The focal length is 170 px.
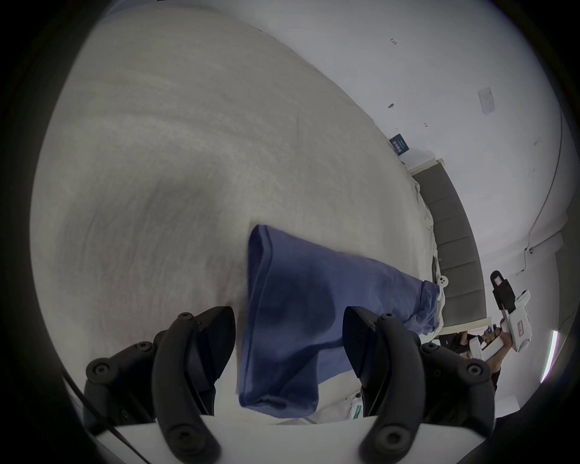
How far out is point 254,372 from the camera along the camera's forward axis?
92 millimetres

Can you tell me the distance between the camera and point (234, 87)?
16.1 cm

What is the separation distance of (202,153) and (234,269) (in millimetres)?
96

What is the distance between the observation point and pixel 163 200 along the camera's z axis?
0.092m

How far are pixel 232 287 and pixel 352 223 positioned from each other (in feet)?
0.603

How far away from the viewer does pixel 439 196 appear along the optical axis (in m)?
0.864

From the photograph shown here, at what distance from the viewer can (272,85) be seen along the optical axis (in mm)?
215

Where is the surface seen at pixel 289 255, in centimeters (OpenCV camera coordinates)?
(-0.1, 1.8, 13.5)

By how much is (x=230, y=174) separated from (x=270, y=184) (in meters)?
0.040

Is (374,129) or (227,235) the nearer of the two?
(227,235)

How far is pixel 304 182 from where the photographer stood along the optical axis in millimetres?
186

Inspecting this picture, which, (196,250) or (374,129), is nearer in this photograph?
(196,250)

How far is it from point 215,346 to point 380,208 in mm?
364

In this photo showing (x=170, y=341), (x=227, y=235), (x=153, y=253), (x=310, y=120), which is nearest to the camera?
(x=170, y=341)

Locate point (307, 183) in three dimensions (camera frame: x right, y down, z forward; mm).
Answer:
(19, -56, 190)

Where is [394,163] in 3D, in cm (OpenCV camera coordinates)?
(51.6, -34.2, 70.2)

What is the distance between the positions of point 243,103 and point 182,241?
17.6 centimetres

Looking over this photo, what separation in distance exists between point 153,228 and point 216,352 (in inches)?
3.23

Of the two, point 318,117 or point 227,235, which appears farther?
point 318,117

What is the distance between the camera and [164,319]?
73mm

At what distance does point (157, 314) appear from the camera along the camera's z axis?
7.1 centimetres

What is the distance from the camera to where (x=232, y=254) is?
0.114m

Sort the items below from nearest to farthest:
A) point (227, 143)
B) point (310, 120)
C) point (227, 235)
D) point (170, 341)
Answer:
point (170, 341)
point (227, 235)
point (227, 143)
point (310, 120)
